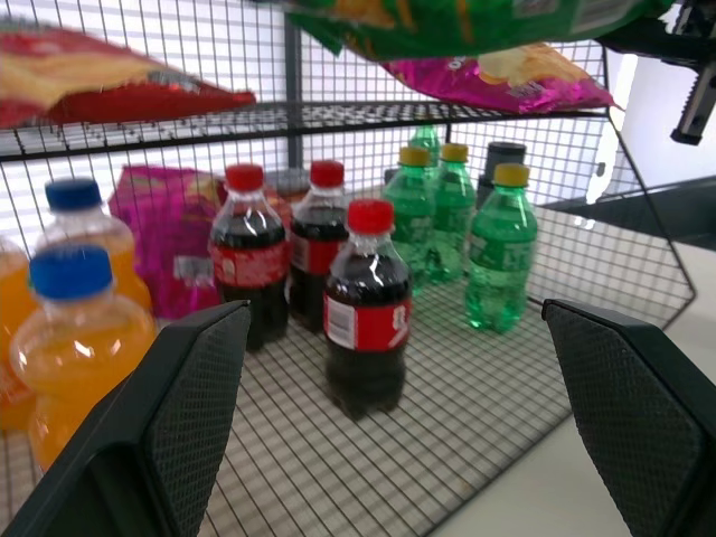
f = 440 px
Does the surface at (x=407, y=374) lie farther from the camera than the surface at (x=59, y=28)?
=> Yes.
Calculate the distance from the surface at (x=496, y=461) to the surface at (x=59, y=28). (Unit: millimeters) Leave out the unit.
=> 344
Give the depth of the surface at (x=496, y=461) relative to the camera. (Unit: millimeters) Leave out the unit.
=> 289
